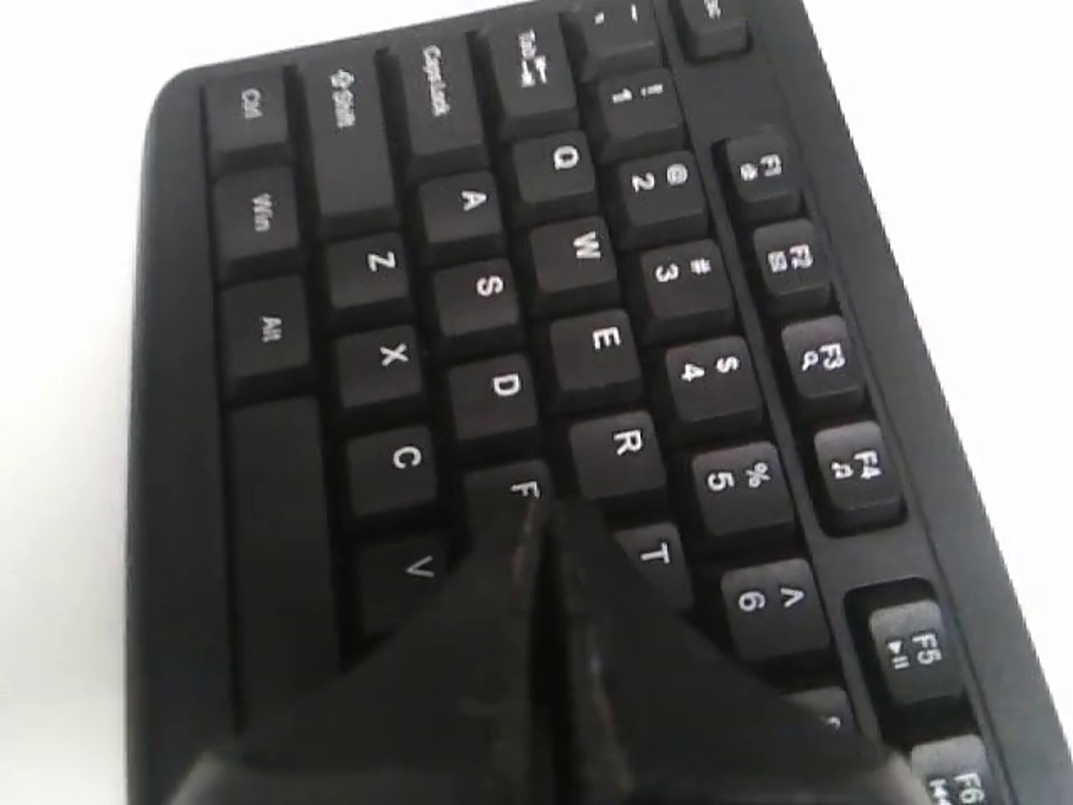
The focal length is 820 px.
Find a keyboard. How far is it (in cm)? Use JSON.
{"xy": [539, 250], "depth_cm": 15.2}
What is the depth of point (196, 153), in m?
0.169
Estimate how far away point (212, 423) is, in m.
0.149
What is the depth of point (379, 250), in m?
0.154
